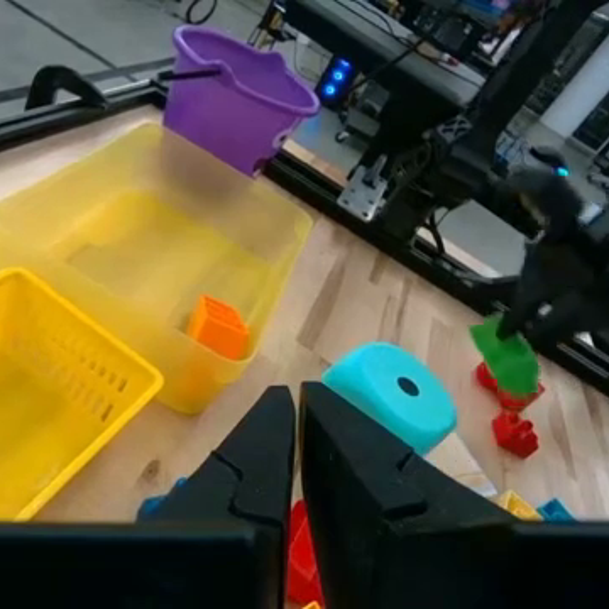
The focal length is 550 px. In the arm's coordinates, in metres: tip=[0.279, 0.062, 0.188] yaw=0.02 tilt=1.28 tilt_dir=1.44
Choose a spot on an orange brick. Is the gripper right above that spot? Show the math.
Orange brick: at (219, 325)
Where the gripper would land: below the picture
Error right in the picture ≈ 0.038 m
Error up in the picture ≈ 0.199 m
Picture right, in the arm's axes = (cos(yaw), sin(yaw)) = (cos(0.02), sin(0.02)) = (1.000, 0.020)
Picture up, in the arm's axes = (-sin(yaw), cos(yaw)) = (-0.020, 1.000)
Move = error right × picture right + error up × picture up = 0.038 × (1.000, 0.020) + 0.199 × (-0.020, 1.000) = (0.034, 0.200) m
Goal = tip + move = (0.279, 0.062) + (0.034, 0.200) = (0.313, 0.262) m
Distance to move = √(0.034² + 0.200²) = 0.203 m
Lined up (within 0.02 m)? 0.203 ≥ 0.02, so no
